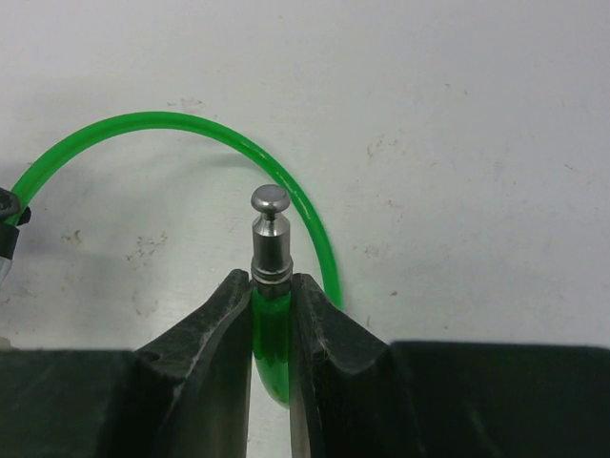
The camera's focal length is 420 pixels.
estimated depth of the surface at (584, 140) = 35.1 cm
the surface at (471, 313) to the surface at (236, 301) straight line = 24.5 cm
the surface at (19, 254) depth (from camera) = 34.3 cm
